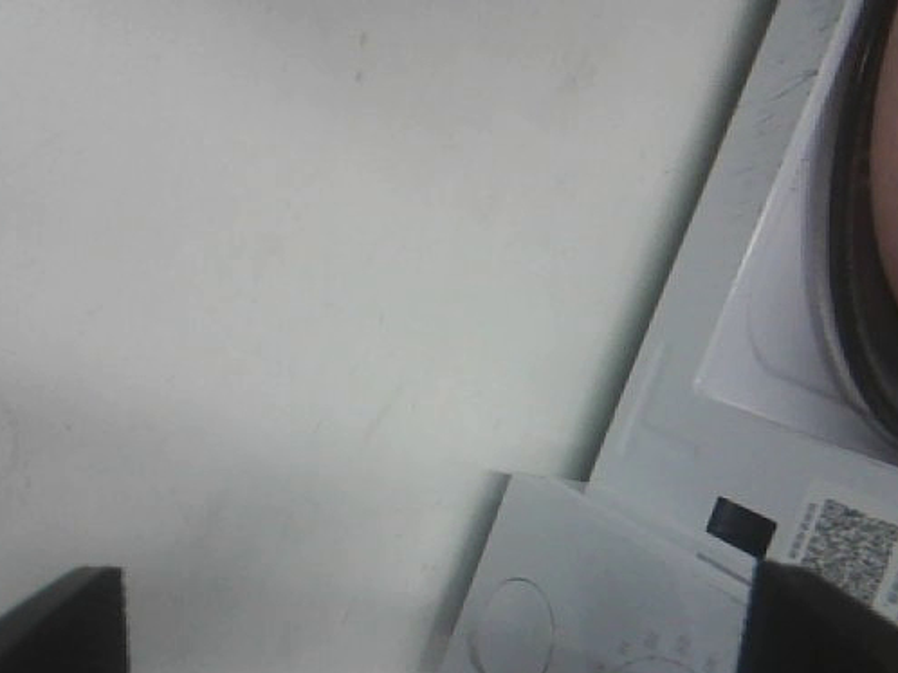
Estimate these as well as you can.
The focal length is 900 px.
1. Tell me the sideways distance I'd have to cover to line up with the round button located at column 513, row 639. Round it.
3 cm right
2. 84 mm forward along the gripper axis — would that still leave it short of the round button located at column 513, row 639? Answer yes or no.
yes
